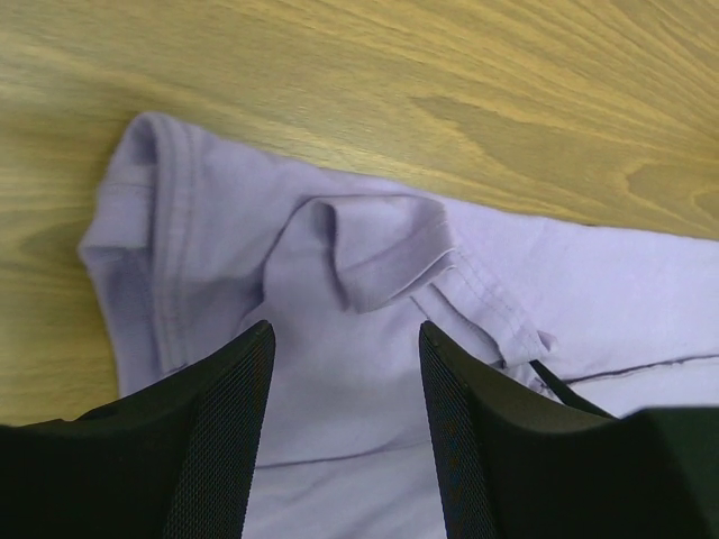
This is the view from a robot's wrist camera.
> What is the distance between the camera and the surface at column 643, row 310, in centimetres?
approximately 34.5 cm
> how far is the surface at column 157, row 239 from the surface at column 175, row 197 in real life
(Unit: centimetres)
approximately 1.6 cm
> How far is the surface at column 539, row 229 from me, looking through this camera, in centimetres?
approximately 25.4 cm
